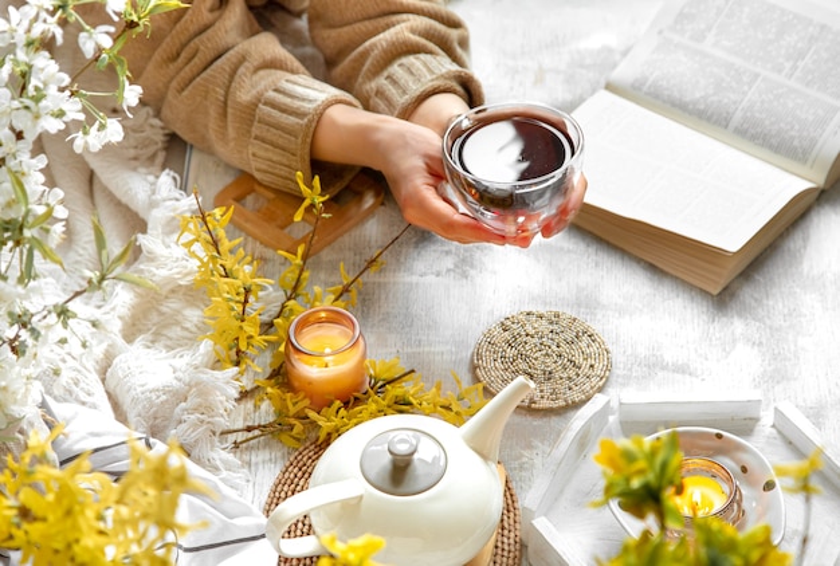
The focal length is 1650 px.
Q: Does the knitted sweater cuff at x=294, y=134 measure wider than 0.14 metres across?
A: Nope
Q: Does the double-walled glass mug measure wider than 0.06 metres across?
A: Yep
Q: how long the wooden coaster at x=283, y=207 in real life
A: Approx. 0.14 metres
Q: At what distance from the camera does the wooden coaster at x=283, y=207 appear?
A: Approx. 1.41 metres
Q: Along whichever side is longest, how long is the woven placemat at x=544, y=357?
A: Approx. 0.11 metres
